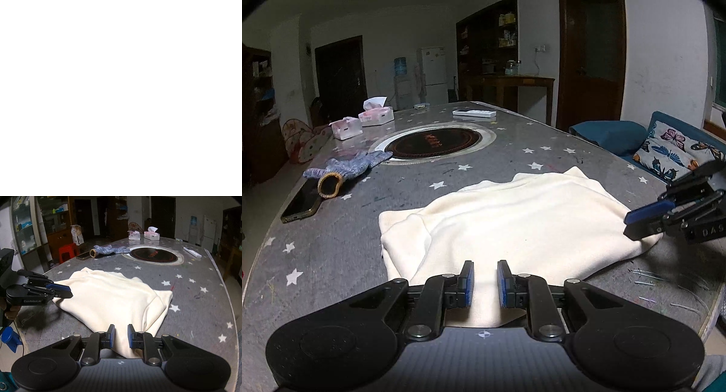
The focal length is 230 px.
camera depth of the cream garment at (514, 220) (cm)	20.7
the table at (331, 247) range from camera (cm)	21.4
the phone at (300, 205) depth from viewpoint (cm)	27.6
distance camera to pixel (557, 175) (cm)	28.0
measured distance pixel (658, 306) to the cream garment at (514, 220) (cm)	16.3
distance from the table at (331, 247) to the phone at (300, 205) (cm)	14.8
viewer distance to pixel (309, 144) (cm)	239.8
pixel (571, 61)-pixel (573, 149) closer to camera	pixel (573, 149)
